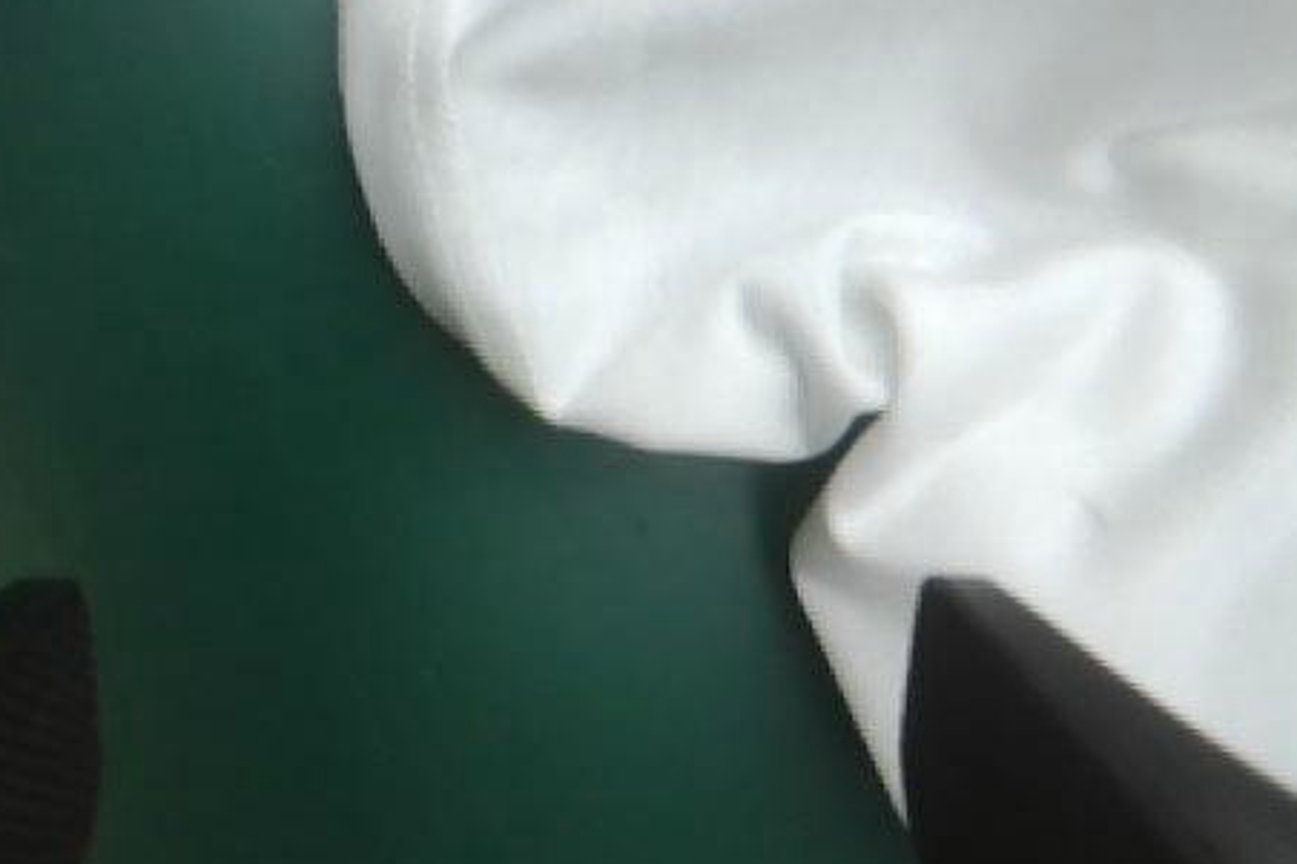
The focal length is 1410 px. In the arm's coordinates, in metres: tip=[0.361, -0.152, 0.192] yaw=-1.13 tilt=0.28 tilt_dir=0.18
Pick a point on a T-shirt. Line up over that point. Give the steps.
T-shirt: at (885, 61)
Where the gripper would land: (460, 450)
Offset right in the image ~ 0.066 m
Offset up in the image ~ 0.057 m
Image right, in the arm's axes = (cos(yaw), sin(yaw)) = (cos(-1.13), sin(-1.13)) = (0.427, -0.904)
Image up, in the arm's axes = (-sin(yaw), cos(yaw)) = (0.904, 0.427)
Move = offset right * image right + offset up * image up = 0.066 * (0.427, -0.904) + 0.057 * (0.904, 0.427) = (0.080, -0.035) m
Goal = tip + move = (0.361, -0.152) + (0.080, -0.035) = (0.441, -0.187) m
Length of the move = sqrt(0.080**2 + (-0.035)**2) = 0.087 m
Lined up to begin with (within 0.02 m)? 0.087 >= 0.02, so no
